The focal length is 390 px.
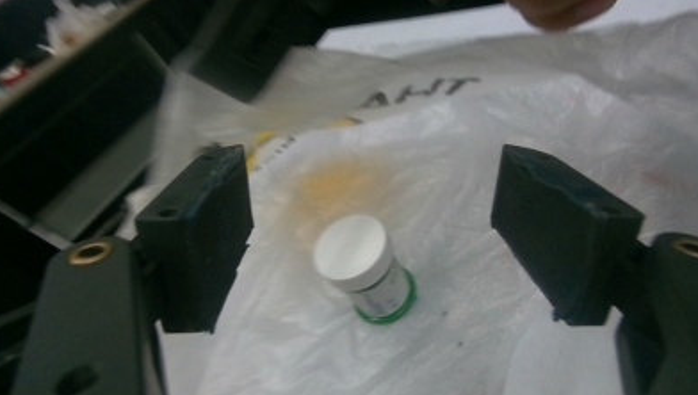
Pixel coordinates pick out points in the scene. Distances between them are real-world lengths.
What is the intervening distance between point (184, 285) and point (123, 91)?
1725 mm

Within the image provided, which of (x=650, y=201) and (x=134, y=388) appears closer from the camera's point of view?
(x=134, y=388)

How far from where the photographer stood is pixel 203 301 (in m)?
0.078

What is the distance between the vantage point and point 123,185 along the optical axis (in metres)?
1.550

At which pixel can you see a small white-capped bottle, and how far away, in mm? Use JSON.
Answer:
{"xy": [364, 267], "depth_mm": 186}

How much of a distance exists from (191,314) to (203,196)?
2.4 cm

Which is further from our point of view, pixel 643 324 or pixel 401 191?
pixel 401 191

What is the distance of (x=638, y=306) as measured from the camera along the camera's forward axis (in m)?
0.067

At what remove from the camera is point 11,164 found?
4.131ft

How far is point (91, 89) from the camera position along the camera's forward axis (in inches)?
56.37

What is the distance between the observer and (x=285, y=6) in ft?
0.440

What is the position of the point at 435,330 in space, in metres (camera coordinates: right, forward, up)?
(0.047, 0.207, -0.071)

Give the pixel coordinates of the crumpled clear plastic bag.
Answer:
[474, 205]

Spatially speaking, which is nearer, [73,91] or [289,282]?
[289,282]

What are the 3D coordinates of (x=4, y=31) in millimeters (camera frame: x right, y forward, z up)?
(-1078, 1218, 521)

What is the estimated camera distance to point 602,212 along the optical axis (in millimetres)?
71

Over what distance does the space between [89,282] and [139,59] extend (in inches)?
68.78

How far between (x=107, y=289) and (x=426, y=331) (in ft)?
0.579

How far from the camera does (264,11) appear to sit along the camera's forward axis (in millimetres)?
131
